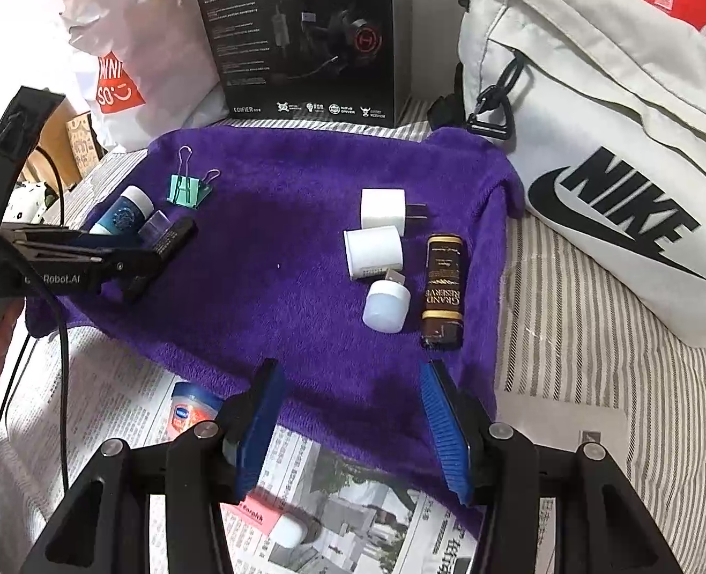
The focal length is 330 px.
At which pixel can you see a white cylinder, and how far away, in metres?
[373,254], 0.186 metres

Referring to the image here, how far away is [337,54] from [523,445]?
1.082ft

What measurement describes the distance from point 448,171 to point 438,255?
0.073 m

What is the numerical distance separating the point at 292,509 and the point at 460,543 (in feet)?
0.281

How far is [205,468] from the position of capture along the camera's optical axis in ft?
0.205

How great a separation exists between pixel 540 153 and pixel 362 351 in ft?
0.559

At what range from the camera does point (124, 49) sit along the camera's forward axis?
0.674 feet

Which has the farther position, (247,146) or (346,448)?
(247,146)

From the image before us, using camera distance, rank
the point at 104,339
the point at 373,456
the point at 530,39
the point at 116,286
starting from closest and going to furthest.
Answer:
the point at 373,456 < the point at 530,39 < the point at 104,339 < the point at 116,286

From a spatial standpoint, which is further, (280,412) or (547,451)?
(280,412)

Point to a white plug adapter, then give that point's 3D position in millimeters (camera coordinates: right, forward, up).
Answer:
[384,208], at (20, 205, 50)

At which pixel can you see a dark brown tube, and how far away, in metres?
[444, 291], 0.184 metres

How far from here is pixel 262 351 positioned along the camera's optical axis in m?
0.184

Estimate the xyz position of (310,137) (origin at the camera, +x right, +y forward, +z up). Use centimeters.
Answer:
(-3.6, 25.3, 12.4)

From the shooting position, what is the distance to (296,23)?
9.34 inches

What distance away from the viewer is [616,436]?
0.126m

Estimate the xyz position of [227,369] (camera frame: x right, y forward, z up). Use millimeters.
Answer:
(-74, 179, -49)

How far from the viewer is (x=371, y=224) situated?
21.1 centimetres

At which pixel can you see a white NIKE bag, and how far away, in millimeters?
(615, 160), 138 millimeters

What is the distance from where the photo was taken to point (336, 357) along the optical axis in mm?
179

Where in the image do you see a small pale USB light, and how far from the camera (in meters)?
(387, 304), 0.171 meters

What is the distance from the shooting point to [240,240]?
23.3 centimetres
